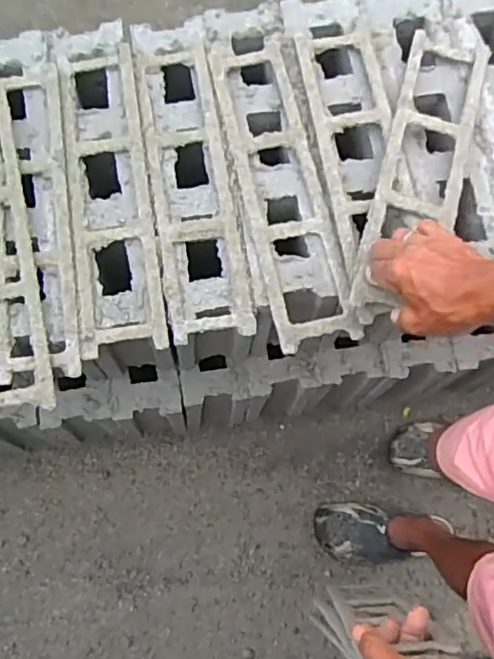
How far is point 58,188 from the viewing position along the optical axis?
2.212 ft

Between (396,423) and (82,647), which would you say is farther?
(396,423)

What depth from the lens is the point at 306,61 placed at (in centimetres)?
74.6

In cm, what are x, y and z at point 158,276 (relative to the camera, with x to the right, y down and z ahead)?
(-9.6, -5.7, 64.9)

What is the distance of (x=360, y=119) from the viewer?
0.704 meters

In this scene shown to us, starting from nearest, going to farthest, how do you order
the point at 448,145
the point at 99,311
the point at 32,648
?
1. the point at 99,311
2. the point at 448,145
3. the point at 32,648

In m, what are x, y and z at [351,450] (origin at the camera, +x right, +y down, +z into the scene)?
(0.224, 0.261, 1.273)

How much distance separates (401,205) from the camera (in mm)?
655

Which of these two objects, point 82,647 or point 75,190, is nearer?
point 75,190

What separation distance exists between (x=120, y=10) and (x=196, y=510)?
1.294 metres

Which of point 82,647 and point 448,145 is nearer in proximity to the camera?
point 448,145

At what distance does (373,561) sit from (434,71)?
0.891m

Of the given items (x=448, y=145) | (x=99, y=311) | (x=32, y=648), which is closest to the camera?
(x=99, y=311)

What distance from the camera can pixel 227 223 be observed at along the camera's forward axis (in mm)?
672

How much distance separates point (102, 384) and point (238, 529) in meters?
0.560

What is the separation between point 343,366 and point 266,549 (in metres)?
0.554

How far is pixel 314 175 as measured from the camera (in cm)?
69.0

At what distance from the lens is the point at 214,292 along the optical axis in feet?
2.142

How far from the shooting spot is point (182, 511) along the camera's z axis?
1.232m

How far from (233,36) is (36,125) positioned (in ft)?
0.877

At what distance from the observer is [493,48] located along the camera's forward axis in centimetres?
77.7

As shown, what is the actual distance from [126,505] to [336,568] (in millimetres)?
458

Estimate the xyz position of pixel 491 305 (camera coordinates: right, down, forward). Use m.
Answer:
(0.200, -0.019, 0.502)
